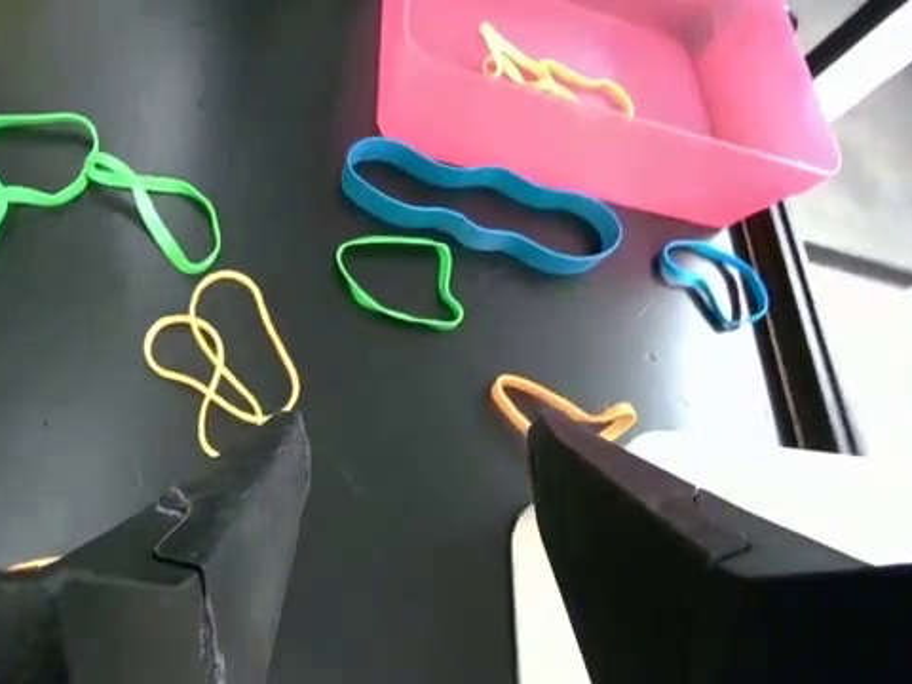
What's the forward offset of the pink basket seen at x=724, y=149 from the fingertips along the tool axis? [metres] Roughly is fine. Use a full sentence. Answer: The pink basket seen at x=724, y=149 lies ahead of the gripper tips, along the gripper axis, by 0.24 metres.
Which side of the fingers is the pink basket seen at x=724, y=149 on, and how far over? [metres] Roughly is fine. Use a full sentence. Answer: The lateral move that lines the hand up with the pink basket seen at x=724, y=149 is 0.17 metres right.
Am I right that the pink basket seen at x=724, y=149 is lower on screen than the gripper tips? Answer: No.
